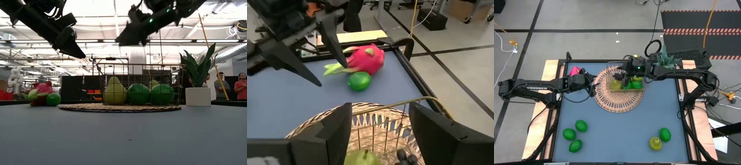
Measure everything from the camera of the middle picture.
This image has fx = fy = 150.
Lateral shift needed to align the end effector with the pink dragon fruit at pixel x=365, y=59 in cm? Positive means right. -1.3
How far forward is the pink dragon fruit at pixel x=365, y=59, measured from the fingertips along where the gripper points in cm? 31.9
Forward gap along the tool axis between gripper tips and the lime at pixel x=359, y=81 in cm? 28.1
In the left-right direction, how far is the lime at pixel x=359, y=81 from the fingers in cm? Count right as positive. -2.9
